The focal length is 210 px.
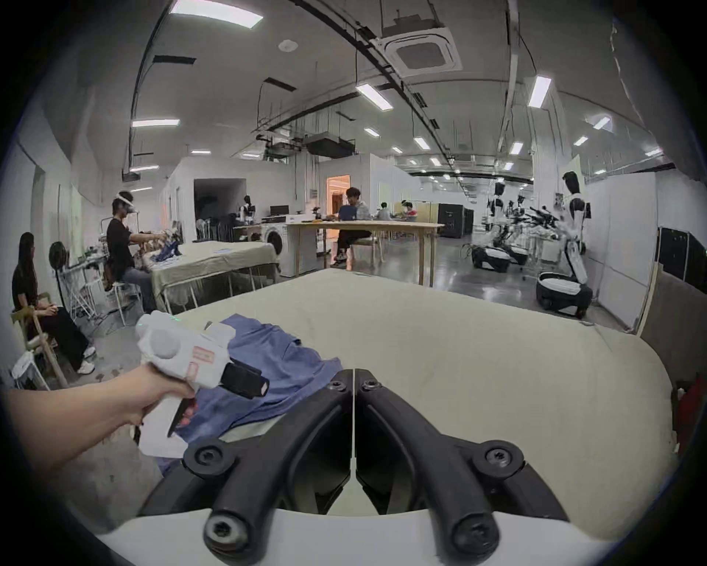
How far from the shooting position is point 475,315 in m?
0.72

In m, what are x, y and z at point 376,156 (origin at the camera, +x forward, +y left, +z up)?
(6.497, -0.799, 4.467)

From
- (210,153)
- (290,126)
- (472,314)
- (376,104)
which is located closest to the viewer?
(472,314)

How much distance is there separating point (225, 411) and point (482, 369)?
58.9cm

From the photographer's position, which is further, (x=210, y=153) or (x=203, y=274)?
(x=210, y=153)

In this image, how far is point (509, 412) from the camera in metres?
0.29

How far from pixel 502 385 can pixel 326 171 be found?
848.2cm

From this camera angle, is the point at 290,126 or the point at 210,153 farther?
the point at 290,126

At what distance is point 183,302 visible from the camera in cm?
126.4

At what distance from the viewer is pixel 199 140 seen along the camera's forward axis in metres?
4.42

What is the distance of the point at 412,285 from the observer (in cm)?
107.3

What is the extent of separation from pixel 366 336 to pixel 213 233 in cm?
696.4

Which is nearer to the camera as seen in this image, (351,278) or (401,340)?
(401,340)

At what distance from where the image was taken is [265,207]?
6.80 metres

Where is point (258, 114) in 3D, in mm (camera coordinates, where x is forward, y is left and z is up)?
(4856, 3081, 5497)

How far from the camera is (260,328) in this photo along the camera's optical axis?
0.61 meters

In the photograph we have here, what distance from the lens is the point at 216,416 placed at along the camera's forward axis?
29.0 cm

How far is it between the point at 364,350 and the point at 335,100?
17.682 feet

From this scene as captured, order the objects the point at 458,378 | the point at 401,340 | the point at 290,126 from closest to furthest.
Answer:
the point at 458,378 → the point at 401,340 → the point at 290,126

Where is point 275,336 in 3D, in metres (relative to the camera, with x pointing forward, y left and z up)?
(0.570, 0.226, -0.155)

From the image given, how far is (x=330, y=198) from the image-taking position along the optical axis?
7636 mm

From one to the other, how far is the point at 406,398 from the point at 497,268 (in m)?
3.53

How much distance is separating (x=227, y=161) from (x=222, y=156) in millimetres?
252
